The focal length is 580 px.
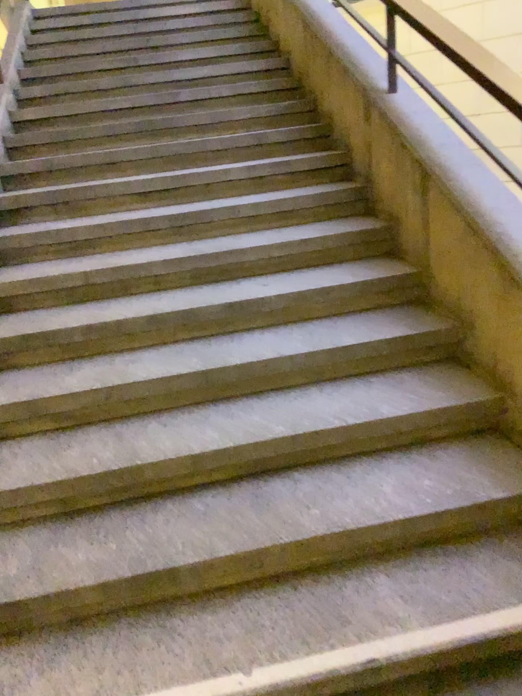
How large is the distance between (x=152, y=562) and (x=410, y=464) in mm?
893

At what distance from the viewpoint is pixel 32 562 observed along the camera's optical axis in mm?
1683

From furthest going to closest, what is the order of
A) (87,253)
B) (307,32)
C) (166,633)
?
(307,32), (87,253), (166,633)

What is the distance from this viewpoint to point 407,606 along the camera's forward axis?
1580 millimetres

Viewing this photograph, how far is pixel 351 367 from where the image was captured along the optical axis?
89.1 inches

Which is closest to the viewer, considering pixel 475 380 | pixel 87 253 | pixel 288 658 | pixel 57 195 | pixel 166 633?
pixel 288 658

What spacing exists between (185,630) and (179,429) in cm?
66

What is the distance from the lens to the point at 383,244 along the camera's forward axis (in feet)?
8.95

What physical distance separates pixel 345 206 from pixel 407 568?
6.27ft

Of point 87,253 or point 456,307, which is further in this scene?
point 87,253

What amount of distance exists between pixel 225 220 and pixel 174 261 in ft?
1.53

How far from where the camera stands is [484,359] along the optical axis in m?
2.10

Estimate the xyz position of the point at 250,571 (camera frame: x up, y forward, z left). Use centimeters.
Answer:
(-69, 173, 3)

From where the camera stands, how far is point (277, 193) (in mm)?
3141

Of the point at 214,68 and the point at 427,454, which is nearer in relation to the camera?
the point at 427,454

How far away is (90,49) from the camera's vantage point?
180 inches

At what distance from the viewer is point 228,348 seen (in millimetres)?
2303

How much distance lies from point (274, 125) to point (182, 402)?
2.14 meters

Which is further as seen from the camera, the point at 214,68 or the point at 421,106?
the point at 214,68

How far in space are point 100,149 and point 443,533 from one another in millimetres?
2880

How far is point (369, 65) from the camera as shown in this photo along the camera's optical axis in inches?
115

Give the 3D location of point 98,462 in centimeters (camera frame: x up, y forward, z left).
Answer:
(-40, 189, 53)

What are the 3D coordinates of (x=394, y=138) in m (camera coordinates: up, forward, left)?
(0.89, 2.54, -0.59)
